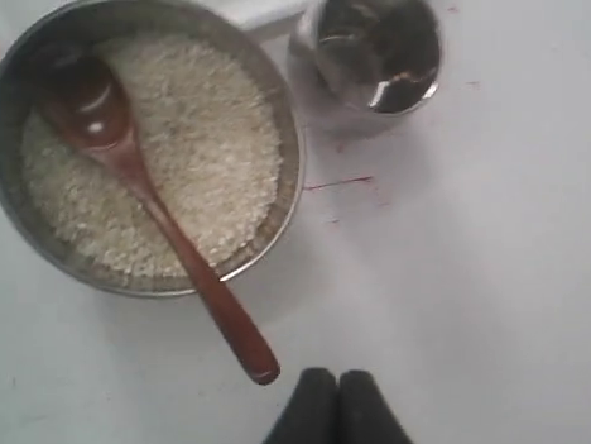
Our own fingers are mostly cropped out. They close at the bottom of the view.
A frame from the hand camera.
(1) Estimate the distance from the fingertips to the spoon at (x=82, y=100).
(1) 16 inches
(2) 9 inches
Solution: 2
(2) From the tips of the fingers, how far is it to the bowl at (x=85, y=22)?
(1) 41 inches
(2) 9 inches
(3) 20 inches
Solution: 2
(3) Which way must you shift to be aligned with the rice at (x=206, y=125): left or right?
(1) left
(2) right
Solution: 1
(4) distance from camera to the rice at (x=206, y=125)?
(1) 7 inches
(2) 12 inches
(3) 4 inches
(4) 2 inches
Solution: 2
